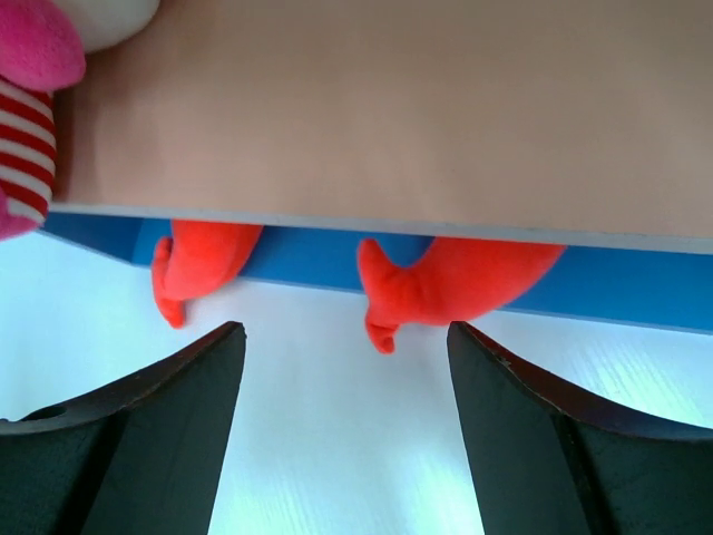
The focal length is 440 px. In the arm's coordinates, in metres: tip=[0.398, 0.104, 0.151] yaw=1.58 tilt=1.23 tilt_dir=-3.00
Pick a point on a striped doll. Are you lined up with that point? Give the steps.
Striped doll: pixel (40, 44)
Spot straight below the gripper: (420, 371)
Error right in the image ≈ -0.090 m
Error up in the image ≈ 0.094 m
Image right, in the arm's axes = (cos(yaw), sin(yaw)) = (cos(1.58), sin(1.58)) = (-0.009, 1.000)
Image up, in the arm's axes = (-sin(yaw), cos(yaw)) = (-1.000, -0.009)
Move = error right × image right + error up × image up = -0.090 × (-0.009, 1.000) + 0.094 × (-1.000, -0.009) = (-0.093, -0.091) m
New position = tip + move = (0.398, 0.104) + (-0.093, -0.091) = (0.305, 0.013) m
Distance to move = √((-0.093)² + (-0.091)²) = 0.130 m
Lined up (within 0.02 m)? 0.130 ≥ 0.02, so no
